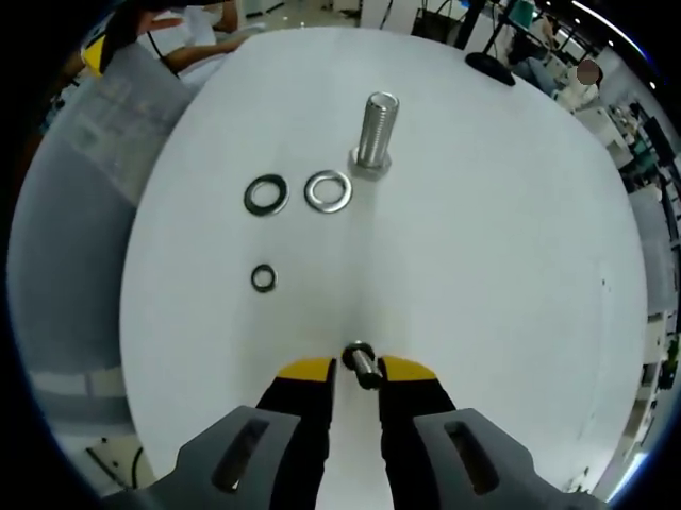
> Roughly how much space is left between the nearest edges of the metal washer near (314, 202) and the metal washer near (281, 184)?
12 millimetres
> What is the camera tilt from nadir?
15°
